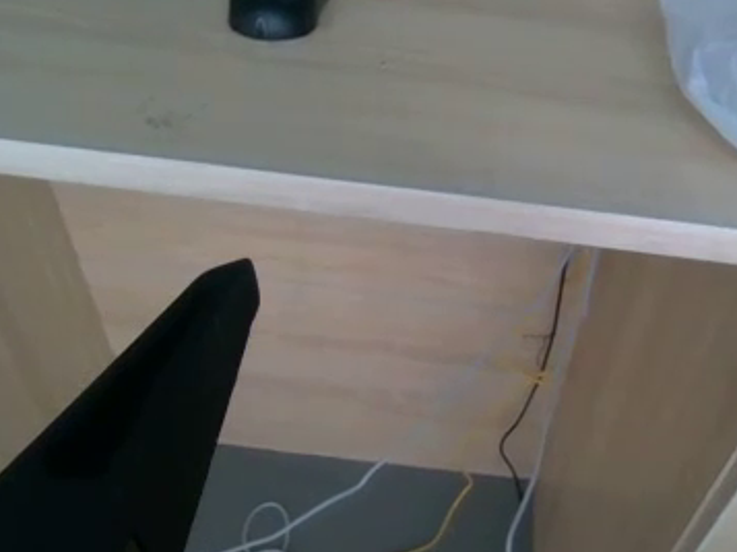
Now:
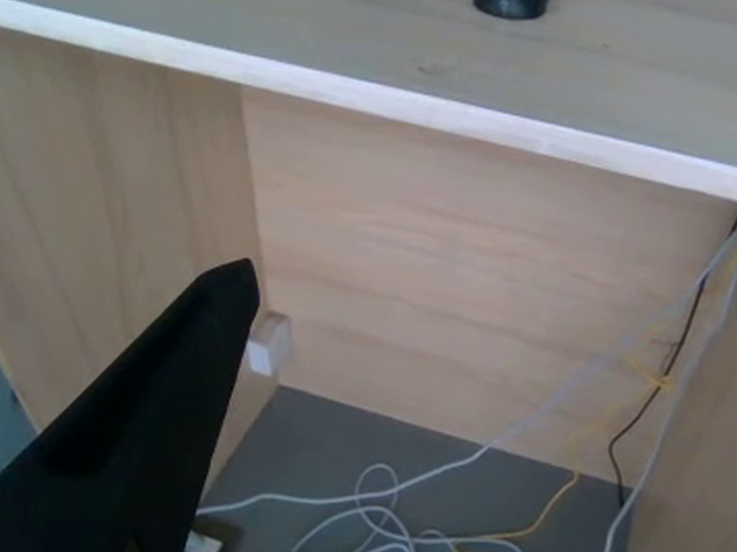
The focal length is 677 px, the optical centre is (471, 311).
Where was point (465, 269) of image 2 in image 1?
[320, 290]
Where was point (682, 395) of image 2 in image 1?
[561, 386]
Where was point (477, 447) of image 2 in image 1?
[368, 466]
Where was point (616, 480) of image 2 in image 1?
[511, 475]
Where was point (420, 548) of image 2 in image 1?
out of view
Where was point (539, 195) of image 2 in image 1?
hidden
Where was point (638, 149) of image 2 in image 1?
[410, 193]
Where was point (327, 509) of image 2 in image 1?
out of view
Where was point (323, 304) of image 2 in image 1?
hidden
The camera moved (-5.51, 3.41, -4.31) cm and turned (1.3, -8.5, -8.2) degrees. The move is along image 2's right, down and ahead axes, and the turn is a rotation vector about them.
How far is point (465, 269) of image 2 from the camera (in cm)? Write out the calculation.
Match in image 1: (320, 290)
Lens distortion: small
Without the rotation = (320, 290) rotated by (-1.3, 8.5, 8.2) degrees = (426, 292)
Shift in x = 426 - 465 = -39 px
Pixels from centre = 426 - 471 = -45 px
Depth = (focal length × move right - pixels from centre × move ahead) / shift = (677 × (-5.51) - (-45) × (-4.31)) / (-39) = (-3730.27 - 193.95) / (-39) = -3924.22 / (-39) = 100.6 cm
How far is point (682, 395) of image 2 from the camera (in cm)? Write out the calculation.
Match in image 1: (561, 386)
Lens distortion: small
Without the rotation = (561, 386) rotated by (-1.3, 8.5, 8.2) degrees = (653, 424)
Shift in x = 653 - 682 = -29 px
Pixels from centre = 653 - 471 = 182 px
Depth = (focal length × move right - pixels from centre × move ahead) / shift = (677 × (-5.51) - 182 × (-4.31)) / (-29) = (-3730.27 - (-784.42)) / (-29) = -2945.85 / (-29) = 101.6 cm
